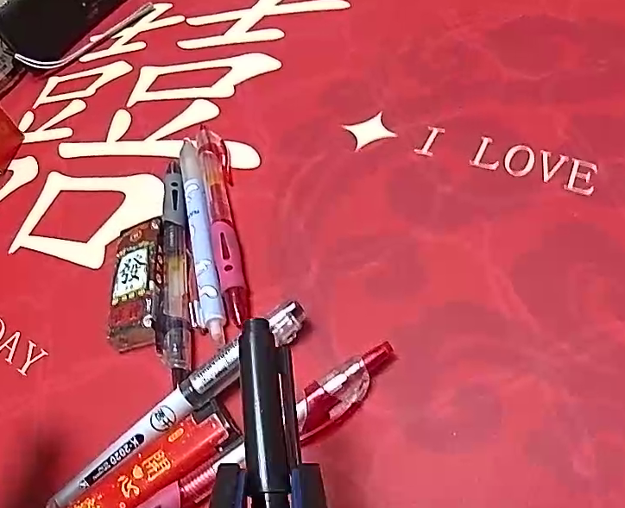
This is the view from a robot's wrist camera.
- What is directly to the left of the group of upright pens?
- A small packet marked 發
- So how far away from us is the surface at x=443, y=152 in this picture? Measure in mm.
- Maybe 238 mm.
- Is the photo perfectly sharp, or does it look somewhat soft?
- It looks somewhat soft, with fine details slightly smeared.
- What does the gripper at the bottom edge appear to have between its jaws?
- It appears to have a black, pen-like object between its jaws.
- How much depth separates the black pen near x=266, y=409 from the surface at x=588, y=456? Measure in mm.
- Just about 22 mm.
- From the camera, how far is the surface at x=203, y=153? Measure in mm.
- The camera is 276 mm from the surface at x=203, y=153.
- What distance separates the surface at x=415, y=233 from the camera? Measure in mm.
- Estimated at 215 mm.
